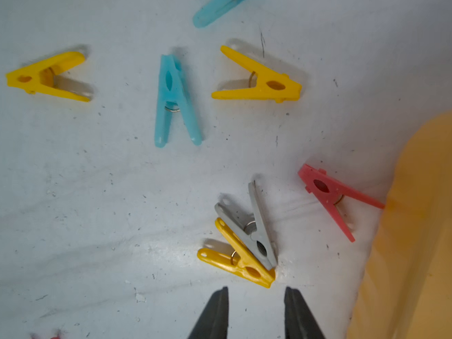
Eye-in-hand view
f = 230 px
<question>What forward advance puts the fingertips level with the yellow plastic clothespin at pixel [275, 86], in mm?</question>
<answer>Roughly 92 mm ahead of the tips.</answer>
<question>In the gripper's own frame, what is the left/right and up/down move toward the yellow plastic clothespin at pixel [275, 86], in mm?</question>
<answer>Approximately 10 mm right and 67 mm up.</answer>
